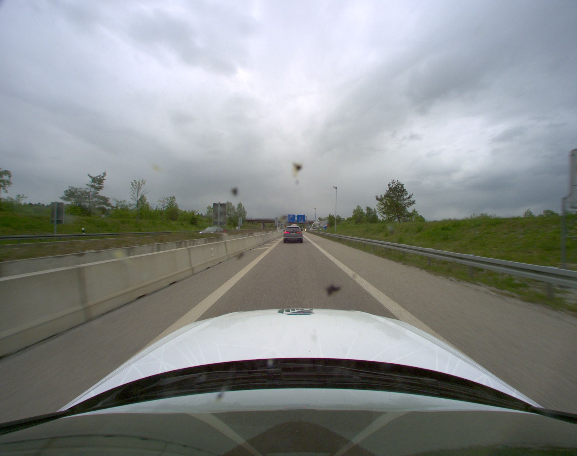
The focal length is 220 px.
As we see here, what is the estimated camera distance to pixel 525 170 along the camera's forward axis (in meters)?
6.60

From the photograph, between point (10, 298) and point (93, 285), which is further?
point (93, 285)

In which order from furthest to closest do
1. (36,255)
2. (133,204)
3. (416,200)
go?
(133,204) → (416,200) → (36,255)

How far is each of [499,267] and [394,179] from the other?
33943 mm

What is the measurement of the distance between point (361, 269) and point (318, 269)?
1.56 metres

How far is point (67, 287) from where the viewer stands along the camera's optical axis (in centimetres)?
334

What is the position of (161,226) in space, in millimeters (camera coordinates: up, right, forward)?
(-37, -26037, 42928)

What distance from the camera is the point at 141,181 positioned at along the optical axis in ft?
123

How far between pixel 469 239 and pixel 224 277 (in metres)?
14.2

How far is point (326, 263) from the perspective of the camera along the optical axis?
29.9 feet

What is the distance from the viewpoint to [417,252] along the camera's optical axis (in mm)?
8742

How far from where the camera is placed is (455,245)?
12.7m

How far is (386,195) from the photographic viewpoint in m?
36.1

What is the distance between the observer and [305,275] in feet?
22.4

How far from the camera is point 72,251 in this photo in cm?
663

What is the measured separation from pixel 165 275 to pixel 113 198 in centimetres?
5085

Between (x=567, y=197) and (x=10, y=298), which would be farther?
(x=567, y=197)

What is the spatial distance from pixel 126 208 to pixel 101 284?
51.4m

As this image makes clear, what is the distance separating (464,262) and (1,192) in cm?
4223

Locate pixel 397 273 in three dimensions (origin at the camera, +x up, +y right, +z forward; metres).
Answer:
(-1.51, 3.37, 6.96)

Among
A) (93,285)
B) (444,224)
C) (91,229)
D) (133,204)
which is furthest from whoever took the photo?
(133,204)

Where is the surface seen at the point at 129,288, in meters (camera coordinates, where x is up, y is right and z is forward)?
(-1.27, -3.42, 4.51)

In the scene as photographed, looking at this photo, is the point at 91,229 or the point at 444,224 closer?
the point at 444,224
